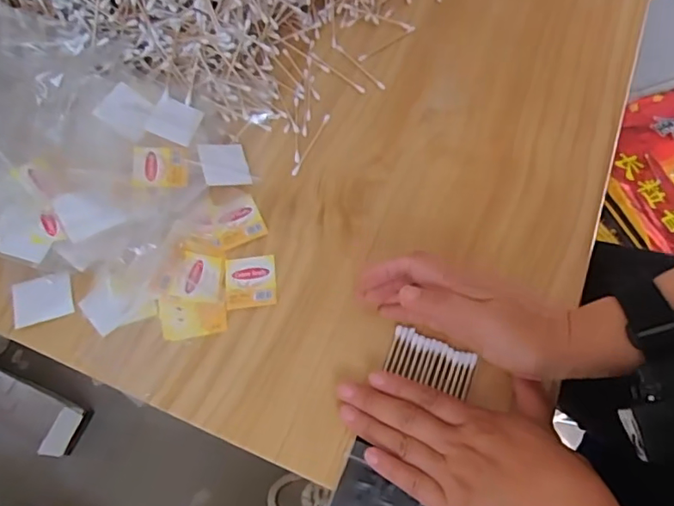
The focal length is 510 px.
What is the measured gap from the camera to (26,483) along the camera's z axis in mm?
841

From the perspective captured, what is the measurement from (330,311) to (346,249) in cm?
5.5

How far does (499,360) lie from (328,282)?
0.147 meters

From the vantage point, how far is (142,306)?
0.394 m

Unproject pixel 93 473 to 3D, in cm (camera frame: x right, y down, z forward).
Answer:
(-40.6, 36.8, 85.2)

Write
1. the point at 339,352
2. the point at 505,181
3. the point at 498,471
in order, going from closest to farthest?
the point at 498,471
the point at 339,352
the point at 505,181

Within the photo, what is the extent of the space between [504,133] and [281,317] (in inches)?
10.13

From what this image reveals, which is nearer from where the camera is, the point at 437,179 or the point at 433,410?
the point at 433,410

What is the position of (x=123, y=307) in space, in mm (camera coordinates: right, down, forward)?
(-165, 42, 393)

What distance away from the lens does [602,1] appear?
53.7cm

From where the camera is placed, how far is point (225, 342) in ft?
1.245

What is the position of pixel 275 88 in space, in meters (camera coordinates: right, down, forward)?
(-0.059, -0.158, 0.490)

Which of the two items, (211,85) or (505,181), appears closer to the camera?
(505,181)

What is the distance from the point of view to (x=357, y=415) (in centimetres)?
34.3

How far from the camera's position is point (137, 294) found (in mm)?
395

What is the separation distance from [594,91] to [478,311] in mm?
305

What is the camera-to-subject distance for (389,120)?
0.469 m

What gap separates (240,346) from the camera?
378mm

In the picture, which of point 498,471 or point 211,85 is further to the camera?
point 211,85

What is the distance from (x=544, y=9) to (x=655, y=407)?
42.7cm

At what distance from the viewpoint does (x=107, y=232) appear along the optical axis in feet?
1.319

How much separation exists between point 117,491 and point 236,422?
63.0cm

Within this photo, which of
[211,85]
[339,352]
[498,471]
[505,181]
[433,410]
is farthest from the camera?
[211,85]
